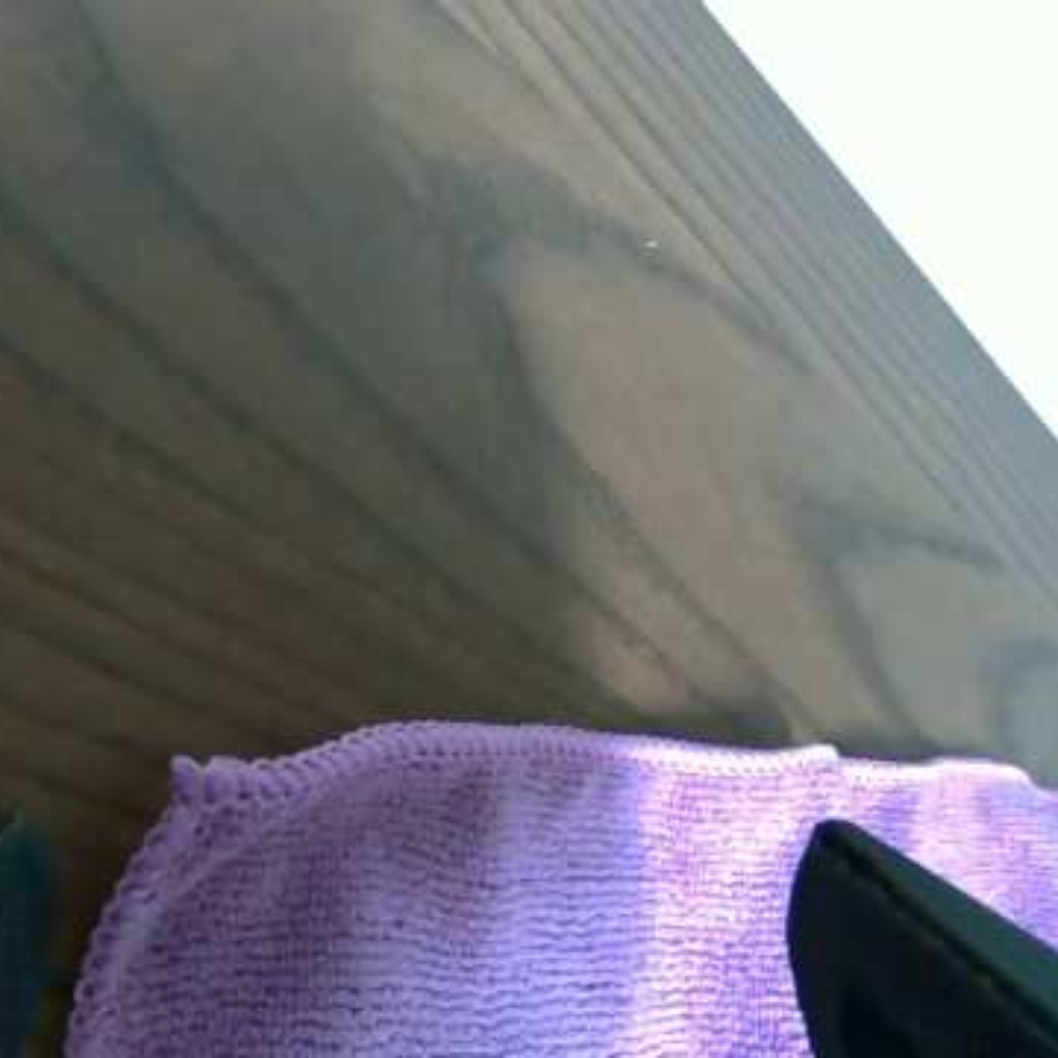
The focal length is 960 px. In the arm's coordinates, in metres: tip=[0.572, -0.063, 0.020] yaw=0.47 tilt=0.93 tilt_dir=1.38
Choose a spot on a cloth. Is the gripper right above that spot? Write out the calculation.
Cloth: pixel (433, 886)
Spot straight below the gripper: (283, 850)
Gap right in the picture ≈ 0.023 m
Gap up in the picture ≈ -0.005 m
Picture right, in the arm's axes = (cos(yaw), sin(yaw)) = (cos(0.47), sin(0.47)) = (0.892, 0.453)
Picture up, in the arm's axes = (-sin(yaw), cos(yaw)) = (-0.453, 0.892)
Move = gap right * picture right + gap up * picture up = 0.023 * (0.892, 0.453) + (-0.005) * (-0.453, 0.892) = (0.023, 0.006) m
New position = tip + move = (0.572, -0.063) + (0.023, 0.006) = (0.595, -0.057) m
Length of the move = sqrt(0.023^2 + 0.006^2) = 0.024 m
Lined up (within 0.02 m)? 0.024 >= 0.02, so no
